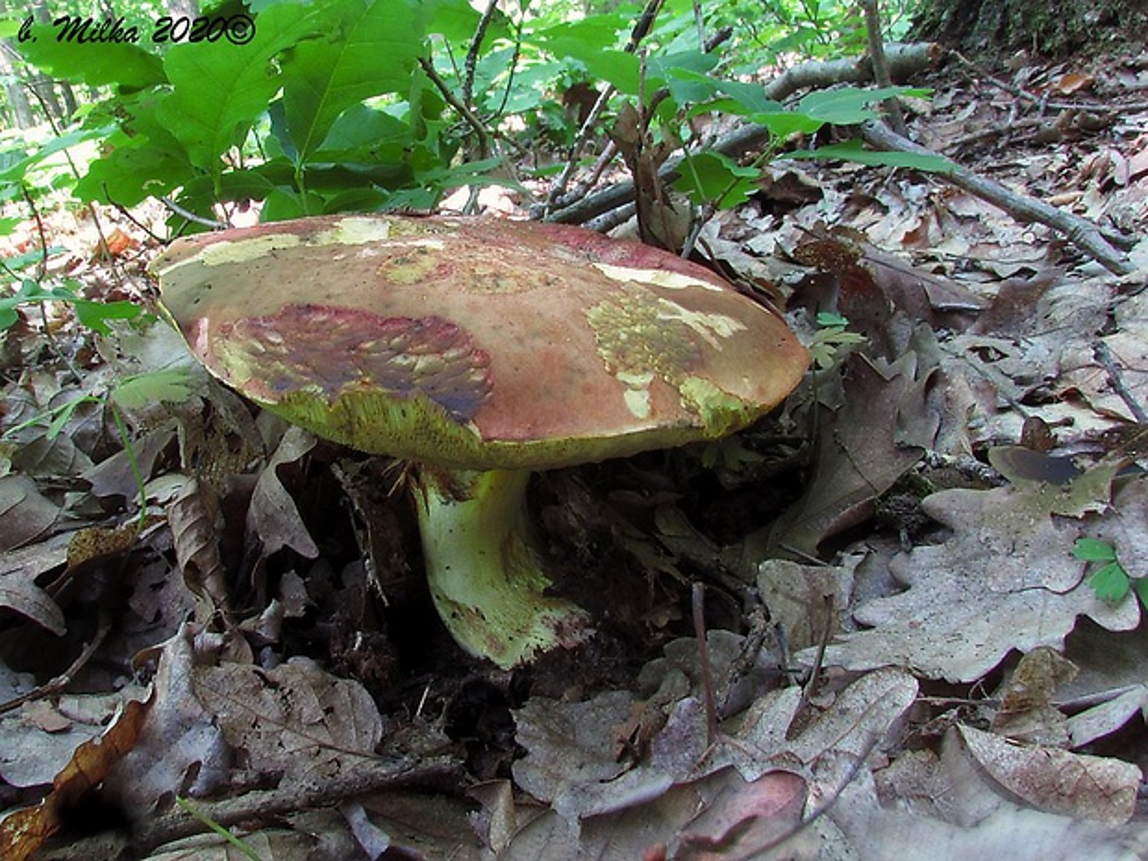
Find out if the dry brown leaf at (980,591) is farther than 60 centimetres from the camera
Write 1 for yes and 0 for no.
0

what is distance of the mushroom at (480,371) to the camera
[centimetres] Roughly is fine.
The camera is 25 centimetres from the mushroom at (480,371).

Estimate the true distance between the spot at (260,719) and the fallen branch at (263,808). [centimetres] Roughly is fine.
Straight line: 3 centimetres.

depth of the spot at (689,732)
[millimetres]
About 264 millimetres from the camera.

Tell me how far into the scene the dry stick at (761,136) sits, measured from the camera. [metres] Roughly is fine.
The camera is 0.49 metres from the dry stick at (761,136).

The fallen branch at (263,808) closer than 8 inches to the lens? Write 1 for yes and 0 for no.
0

